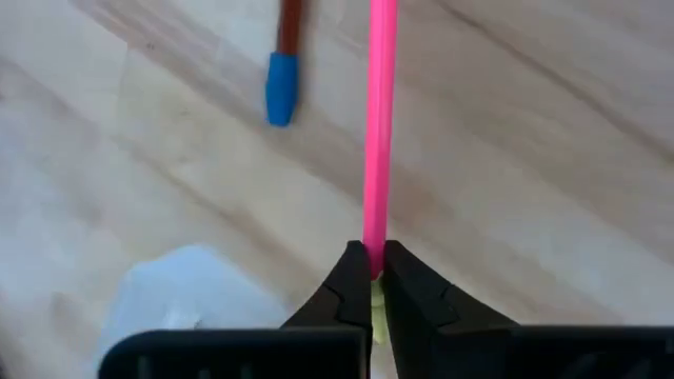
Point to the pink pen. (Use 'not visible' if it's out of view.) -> (x=380, y=116)
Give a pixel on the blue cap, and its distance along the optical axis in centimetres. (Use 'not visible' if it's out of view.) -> (x=281, y=86), 11.4 centimetres
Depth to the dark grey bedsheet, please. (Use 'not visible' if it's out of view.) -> not visible
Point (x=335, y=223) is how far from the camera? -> Around 13.2 centimetres.
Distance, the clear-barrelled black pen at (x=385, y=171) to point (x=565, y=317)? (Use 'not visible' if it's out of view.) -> not visible
